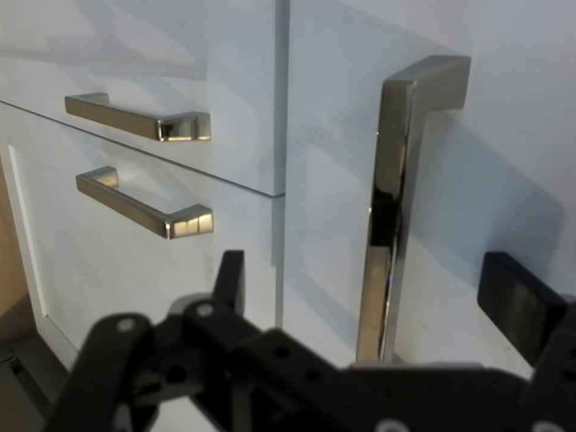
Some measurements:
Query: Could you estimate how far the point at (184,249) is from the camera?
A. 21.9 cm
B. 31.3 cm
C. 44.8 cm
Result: B.
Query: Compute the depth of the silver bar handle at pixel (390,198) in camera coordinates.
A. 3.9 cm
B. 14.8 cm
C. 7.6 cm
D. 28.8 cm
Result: B.
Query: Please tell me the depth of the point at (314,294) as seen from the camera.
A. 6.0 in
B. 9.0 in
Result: B.
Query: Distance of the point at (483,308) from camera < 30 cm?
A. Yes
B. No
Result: A.
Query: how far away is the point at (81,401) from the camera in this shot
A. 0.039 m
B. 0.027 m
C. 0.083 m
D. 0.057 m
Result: C.
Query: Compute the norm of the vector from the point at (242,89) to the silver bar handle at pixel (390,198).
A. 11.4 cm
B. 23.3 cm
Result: A.
